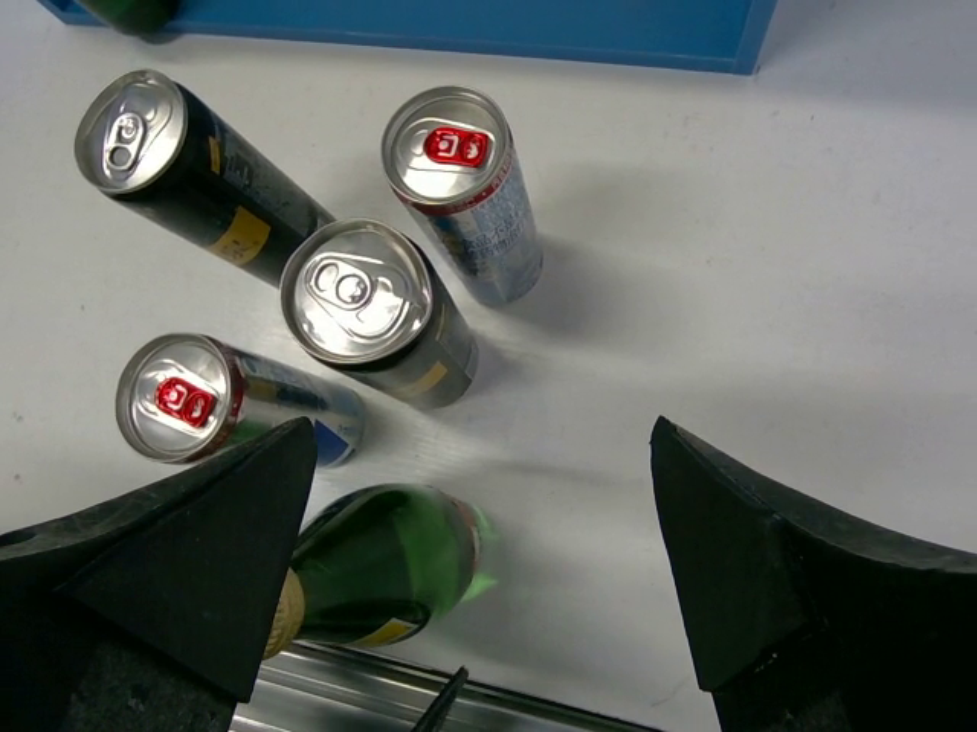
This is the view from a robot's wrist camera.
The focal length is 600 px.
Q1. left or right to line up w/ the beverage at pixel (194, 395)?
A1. left

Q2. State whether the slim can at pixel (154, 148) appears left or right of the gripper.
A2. left

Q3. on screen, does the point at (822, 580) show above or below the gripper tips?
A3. below

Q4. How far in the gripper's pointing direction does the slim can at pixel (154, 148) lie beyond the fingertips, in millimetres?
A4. 138 mm

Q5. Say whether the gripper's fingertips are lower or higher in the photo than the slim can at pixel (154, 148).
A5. lower

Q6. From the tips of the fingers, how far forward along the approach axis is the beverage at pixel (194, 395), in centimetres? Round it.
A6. 6 cm

